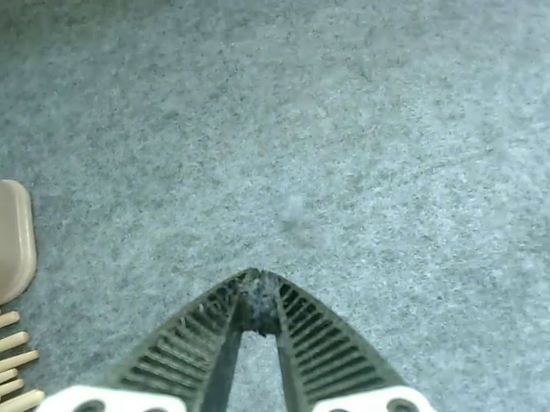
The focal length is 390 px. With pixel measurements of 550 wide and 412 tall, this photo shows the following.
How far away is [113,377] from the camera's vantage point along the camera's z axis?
0.079 m

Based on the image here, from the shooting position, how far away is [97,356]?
18.0 centimetres

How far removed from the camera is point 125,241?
0.665ft

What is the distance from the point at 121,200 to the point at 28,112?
95 millimetres

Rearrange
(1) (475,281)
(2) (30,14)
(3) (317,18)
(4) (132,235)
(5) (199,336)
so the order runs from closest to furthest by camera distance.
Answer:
(5) (199,336) < (1) (475,281) < (4) (132,235) < (3) (317,18) < (2) (30,14)

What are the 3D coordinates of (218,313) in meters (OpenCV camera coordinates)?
(-0.018, 0.029, 0.103)

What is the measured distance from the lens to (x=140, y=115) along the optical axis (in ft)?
0.773

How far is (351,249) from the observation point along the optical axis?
19.2 cm

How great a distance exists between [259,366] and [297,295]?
0.077 meters

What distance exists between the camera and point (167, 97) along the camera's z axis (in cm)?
24.0

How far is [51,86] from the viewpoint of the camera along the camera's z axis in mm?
251

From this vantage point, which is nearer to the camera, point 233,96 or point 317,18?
point 233,96

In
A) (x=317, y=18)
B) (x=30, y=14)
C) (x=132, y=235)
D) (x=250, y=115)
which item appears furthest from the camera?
(x=30, y=14)

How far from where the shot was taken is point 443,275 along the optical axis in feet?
0.601

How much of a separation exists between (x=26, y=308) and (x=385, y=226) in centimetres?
18.4

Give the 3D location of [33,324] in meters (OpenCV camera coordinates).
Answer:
(-0.123, 0.057, 0.189)

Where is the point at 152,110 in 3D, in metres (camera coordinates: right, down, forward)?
(-0.081, -0.059, 0.237)

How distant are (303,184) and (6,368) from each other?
167mm

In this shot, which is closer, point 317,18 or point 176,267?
point 176,267

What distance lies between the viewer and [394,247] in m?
0.191

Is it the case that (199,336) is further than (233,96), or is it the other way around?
(233,96)

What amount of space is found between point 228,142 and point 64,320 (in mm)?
123

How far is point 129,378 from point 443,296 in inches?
5.70
